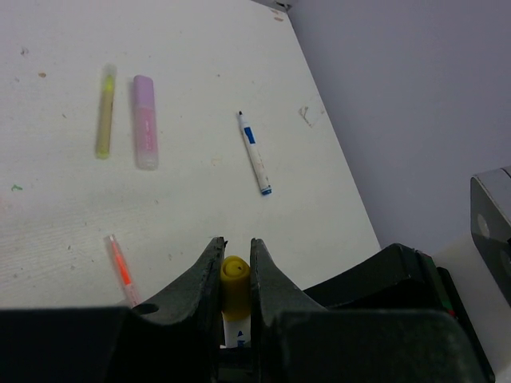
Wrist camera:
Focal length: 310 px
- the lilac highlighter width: 26 mm.
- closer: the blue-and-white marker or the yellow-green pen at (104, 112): The yellow-green pen.
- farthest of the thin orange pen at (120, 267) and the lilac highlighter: The lilac highlighter.
